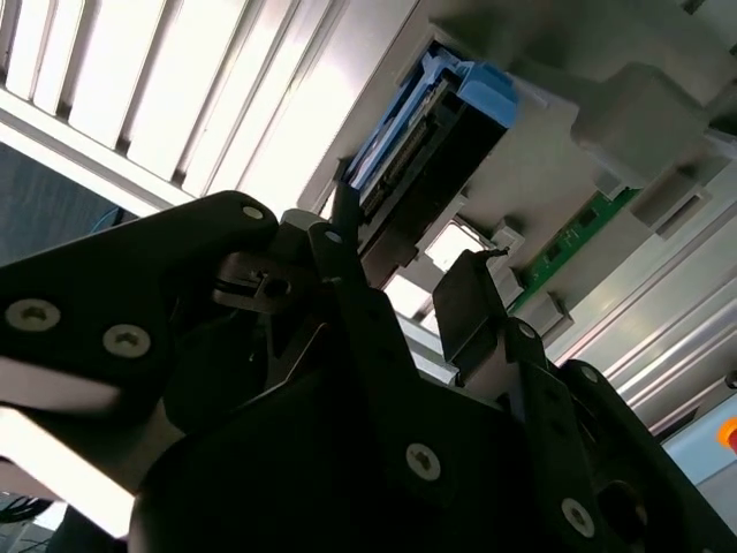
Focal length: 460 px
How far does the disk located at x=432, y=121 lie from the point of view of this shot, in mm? 129 mm
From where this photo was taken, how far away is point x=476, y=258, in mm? 151 mm
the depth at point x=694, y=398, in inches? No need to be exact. 15 in
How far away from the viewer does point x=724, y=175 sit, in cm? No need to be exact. 28 cm
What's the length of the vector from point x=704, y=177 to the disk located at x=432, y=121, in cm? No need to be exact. 23 cm
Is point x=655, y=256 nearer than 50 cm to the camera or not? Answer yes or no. Yes
